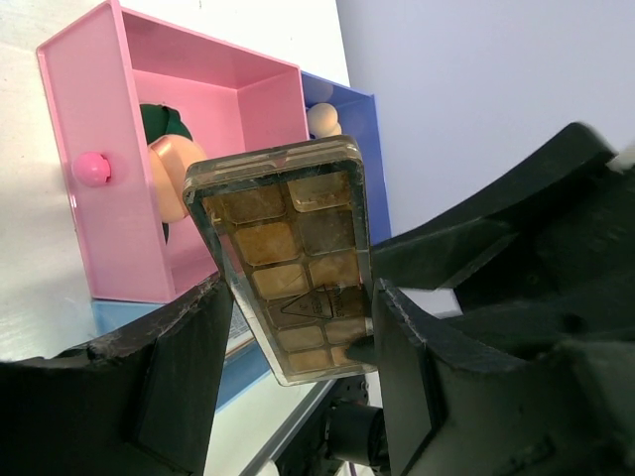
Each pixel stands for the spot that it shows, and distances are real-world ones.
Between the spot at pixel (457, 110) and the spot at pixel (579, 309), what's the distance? About 19.7 inches.
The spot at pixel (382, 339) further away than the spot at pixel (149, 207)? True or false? False.
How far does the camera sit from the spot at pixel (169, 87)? About 11.4 inches.
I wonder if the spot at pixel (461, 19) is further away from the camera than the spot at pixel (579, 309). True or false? True.
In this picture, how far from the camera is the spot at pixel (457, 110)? About 22.1 inches.
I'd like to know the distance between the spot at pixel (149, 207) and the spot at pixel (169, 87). About 5.5 inches.
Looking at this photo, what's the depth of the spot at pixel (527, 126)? About 20.8 inches.
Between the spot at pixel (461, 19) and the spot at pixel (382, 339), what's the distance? About 21.8 inches.
